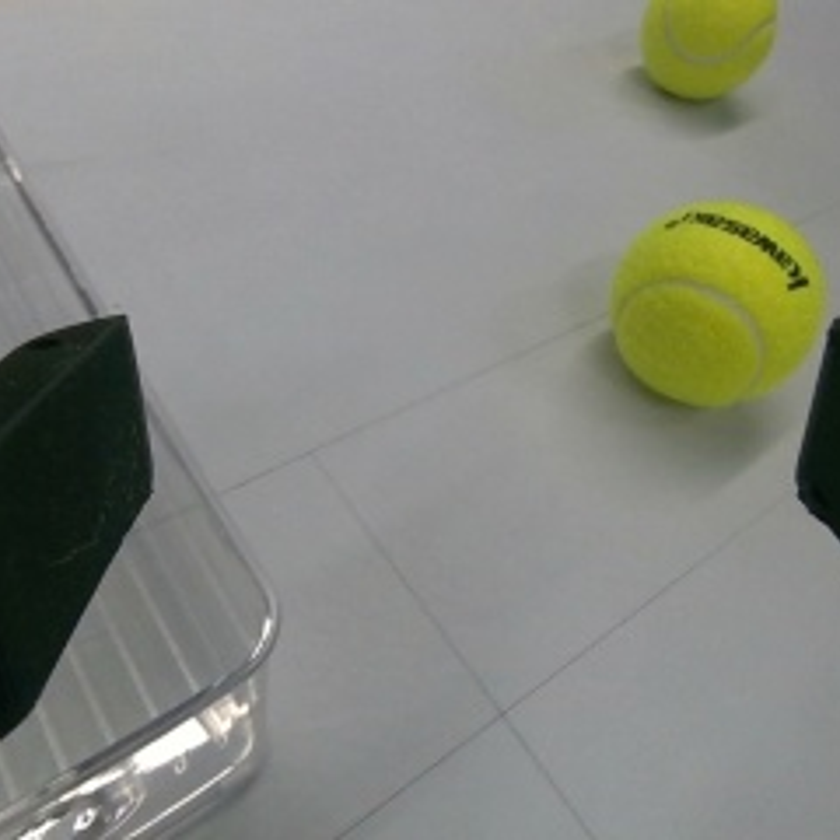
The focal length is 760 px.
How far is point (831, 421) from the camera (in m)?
0.09
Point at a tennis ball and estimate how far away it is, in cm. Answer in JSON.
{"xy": [719, 285], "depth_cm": 22.1}
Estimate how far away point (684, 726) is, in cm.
18.9
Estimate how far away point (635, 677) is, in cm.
19.5
